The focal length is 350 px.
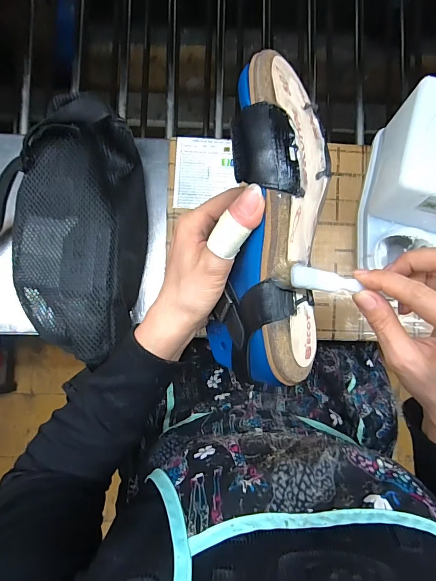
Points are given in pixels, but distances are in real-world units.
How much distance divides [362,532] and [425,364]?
11.1cm

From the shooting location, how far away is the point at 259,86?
215mm

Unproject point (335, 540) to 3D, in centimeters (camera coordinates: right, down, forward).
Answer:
(6.3, 13.3, 17.3)

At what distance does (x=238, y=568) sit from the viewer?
0.16 m

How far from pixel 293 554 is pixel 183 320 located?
155 mm

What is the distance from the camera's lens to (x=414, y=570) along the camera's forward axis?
0.16 m

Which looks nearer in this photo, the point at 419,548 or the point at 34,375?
the point at 419,548

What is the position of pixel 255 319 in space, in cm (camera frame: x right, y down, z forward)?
(2.6, 2.1, 23.5)

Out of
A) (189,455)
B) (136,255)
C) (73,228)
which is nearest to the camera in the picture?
(189,455)

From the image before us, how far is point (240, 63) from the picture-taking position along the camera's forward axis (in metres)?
0.80

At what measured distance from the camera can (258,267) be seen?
0.23 metres

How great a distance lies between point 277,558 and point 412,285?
17.2cm

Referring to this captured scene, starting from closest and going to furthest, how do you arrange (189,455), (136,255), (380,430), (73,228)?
1. (189,455)
2. (73,228)
3. (136,255)
4. (380,430)

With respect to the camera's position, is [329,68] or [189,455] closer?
[189,455]

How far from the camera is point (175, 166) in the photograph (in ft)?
1.43

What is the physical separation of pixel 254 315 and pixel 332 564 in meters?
0.14

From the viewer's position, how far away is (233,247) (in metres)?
0.22

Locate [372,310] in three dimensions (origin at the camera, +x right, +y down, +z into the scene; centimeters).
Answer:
(10.6, 1.4, 23.2)

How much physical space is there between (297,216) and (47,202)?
0.859ft

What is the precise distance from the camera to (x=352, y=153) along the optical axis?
42.9 cm

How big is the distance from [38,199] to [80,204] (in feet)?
0.16

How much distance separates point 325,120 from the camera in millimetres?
768
